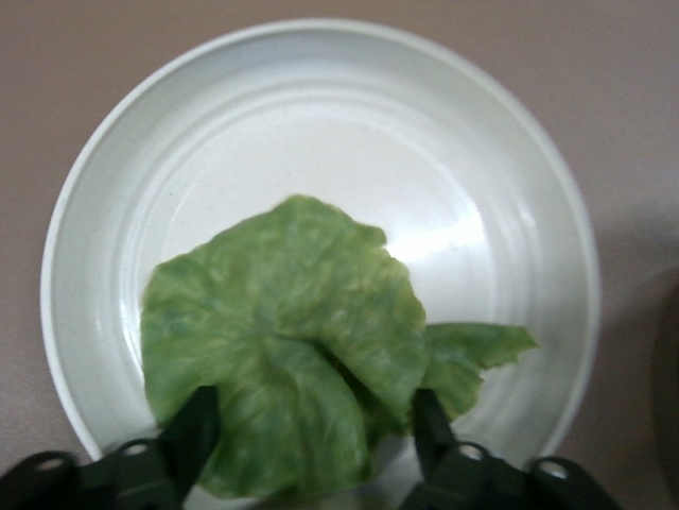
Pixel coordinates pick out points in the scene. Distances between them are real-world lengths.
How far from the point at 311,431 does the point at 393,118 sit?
0.447 feet

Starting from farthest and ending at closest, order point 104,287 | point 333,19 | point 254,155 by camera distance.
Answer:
point 333,19, point 254,155, point 104,287

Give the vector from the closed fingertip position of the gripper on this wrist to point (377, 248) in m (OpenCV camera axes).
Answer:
(0.024, -0.067, 0.000)

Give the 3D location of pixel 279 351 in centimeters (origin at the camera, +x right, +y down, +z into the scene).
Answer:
(-2.3, 3.3, 14.9)

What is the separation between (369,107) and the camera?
18.7 centimetres

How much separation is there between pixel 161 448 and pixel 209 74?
14.0cm

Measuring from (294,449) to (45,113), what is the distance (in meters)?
0.170

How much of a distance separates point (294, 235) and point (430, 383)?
75 mm

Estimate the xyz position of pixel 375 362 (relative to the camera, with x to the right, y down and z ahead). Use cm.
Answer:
(1.1, 3.5, 14.0)

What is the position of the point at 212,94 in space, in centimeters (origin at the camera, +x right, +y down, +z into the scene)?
(-5.5, -6.9, 17.2)

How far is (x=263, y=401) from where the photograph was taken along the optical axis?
0.146 m

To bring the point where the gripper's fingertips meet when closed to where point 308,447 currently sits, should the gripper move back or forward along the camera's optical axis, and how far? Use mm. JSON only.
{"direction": "back", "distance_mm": 25}

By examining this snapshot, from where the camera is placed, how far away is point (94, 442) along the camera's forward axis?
129 millimetres

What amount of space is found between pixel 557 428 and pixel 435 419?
0.065 meters

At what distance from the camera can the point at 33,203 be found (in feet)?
0.531

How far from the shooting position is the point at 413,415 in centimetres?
14.5

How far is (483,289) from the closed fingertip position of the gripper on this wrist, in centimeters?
8.7

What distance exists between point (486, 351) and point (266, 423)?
86 millimetres

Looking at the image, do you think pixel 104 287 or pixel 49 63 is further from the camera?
pixel 49 63

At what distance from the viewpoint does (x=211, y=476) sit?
5.43 inches

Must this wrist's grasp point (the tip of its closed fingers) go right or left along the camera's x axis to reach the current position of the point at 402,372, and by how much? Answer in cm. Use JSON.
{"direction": "right", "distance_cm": 3.1}

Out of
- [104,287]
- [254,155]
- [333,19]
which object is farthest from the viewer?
[333,19]

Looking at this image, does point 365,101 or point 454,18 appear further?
point 454,18

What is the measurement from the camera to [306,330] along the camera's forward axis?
0.488 feet

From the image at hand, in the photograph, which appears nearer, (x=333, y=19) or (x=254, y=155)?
(x=254, y=155)

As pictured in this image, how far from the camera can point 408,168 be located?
0.608 feet

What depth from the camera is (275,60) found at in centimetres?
17.7
